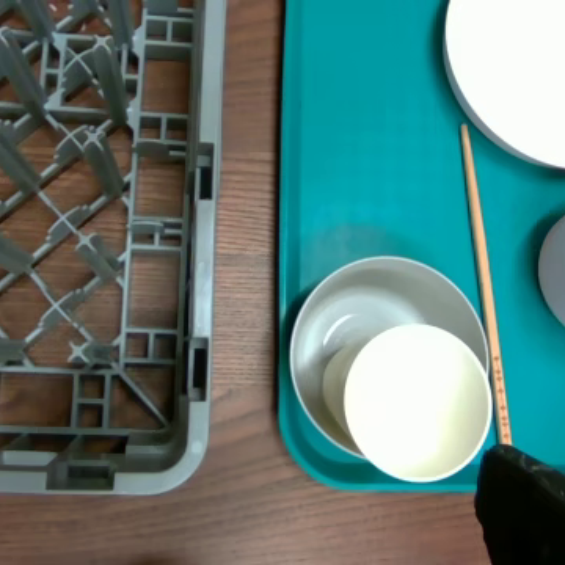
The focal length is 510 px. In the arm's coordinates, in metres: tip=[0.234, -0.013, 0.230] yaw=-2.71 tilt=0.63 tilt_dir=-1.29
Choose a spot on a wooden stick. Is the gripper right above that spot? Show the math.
Wooden stick: pixel (503, 415)
Where the gripper would land: (200, 407)
Error right in the picture ≈ 0.208 m
Error up in the picture ≈ -0.012 m
Picture right, in the arm's axes = (cos(yaw), sin(yaw)) = (cos(-2.71), sin(-2.71)) = (-0.908, -0.418)
Picture up, in the arm's axes = (-sin(yaw), cos(yaw)) = (0.418, -0.908)
Move = error right · picture right + error up · picture up = 0.208 · (-0.908, -0.418) + (-0.012) · (0.418, -0.908) = (-0.194, -0.076) m
Goal = tip + move = (0.234, -0.013) + (-0.194, -0.076) = (0.040, -0.089) m
Distance to move = √((-0.194)² + (-0.076)²) = 0.208 m
Lined up (within 0.02 m)? 0.208 ≥ 0.02, so no
